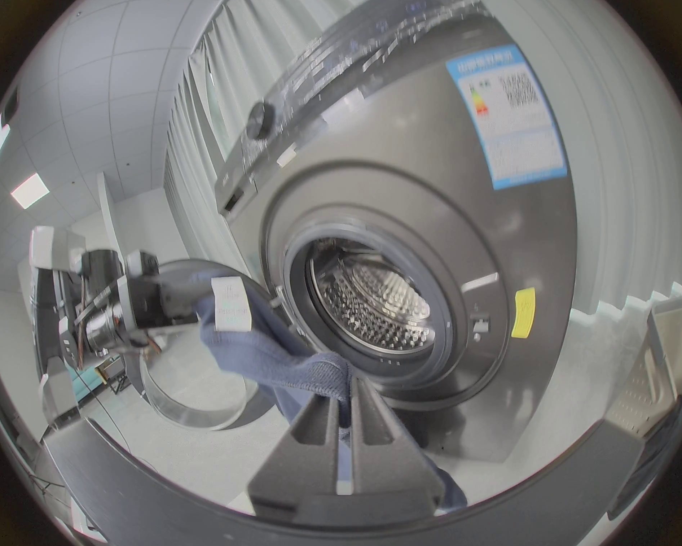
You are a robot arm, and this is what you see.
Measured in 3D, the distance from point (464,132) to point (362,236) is fifteen centimetres.
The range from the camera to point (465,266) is seventeen centimetres.
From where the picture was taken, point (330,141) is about eighteen centimetres away.
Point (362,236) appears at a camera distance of twenty-two centimetres.
